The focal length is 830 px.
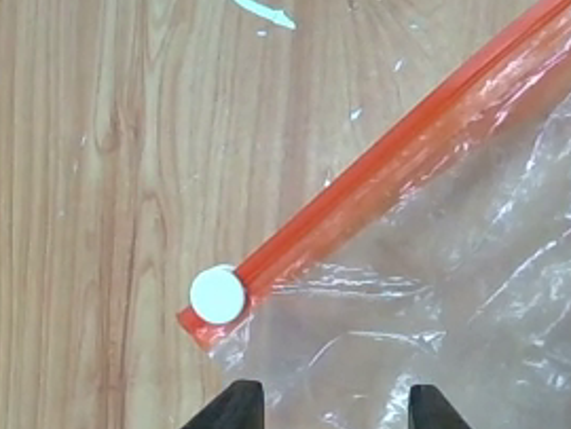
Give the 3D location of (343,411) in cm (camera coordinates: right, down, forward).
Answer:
(1.8, 6.1, 25.2)

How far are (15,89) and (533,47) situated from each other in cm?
20.5

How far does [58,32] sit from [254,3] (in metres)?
0.077

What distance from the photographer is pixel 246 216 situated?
27.9 centimetres

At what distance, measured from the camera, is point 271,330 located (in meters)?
0.249

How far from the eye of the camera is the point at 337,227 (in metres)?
0.214

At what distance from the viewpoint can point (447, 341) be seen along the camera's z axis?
0.240 m

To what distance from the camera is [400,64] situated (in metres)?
0.272

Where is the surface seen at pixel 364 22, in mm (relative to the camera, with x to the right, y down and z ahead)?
(27, -63, 280)

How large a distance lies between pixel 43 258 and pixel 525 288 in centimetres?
16.8

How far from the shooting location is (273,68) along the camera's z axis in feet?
0.941

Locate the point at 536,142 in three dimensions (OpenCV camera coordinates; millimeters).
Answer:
(58, -17, 187)

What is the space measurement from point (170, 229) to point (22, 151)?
68 millimetres

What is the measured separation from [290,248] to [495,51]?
0.247ft

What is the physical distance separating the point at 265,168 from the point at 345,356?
0.071 meters

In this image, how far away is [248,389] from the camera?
144 millimetres

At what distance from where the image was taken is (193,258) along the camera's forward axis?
0.281 m

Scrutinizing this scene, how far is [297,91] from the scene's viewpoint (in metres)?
0.282
